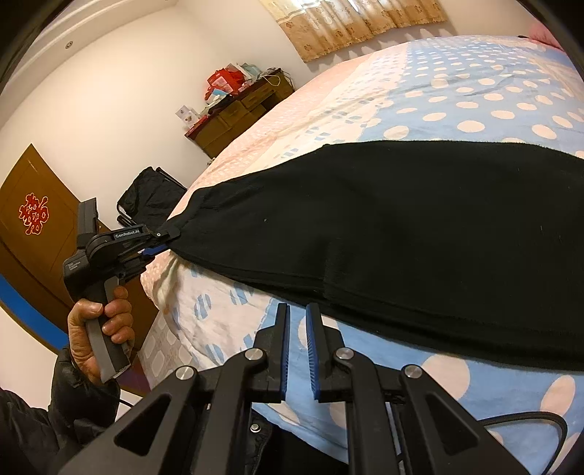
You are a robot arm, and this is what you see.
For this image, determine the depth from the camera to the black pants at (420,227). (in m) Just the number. 0.120
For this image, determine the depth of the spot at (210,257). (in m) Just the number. 0.227
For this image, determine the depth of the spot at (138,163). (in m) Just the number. 1.544
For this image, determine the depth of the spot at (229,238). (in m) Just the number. 0.228
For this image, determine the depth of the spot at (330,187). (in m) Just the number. 0.187
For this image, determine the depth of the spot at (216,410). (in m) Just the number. 0.047
